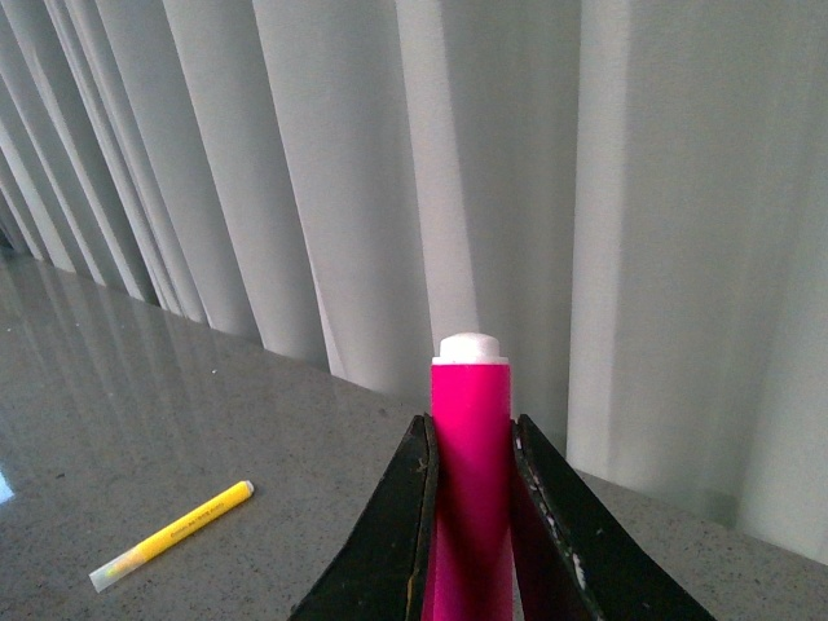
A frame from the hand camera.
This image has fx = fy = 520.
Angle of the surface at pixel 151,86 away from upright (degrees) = 4
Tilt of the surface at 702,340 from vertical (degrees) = 2
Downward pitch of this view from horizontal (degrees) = 25
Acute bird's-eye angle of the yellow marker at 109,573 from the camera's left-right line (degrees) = 43
